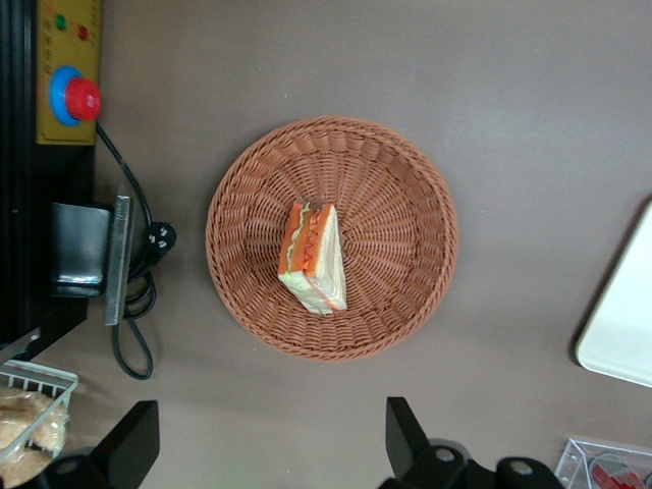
The basket @ column 388, row 193 stays where it is. Does the sandwich need to move up or down in the image to get there?
up
I'm curious, is the basket @ column 388, row 193 narrower than 60 cm?
yes
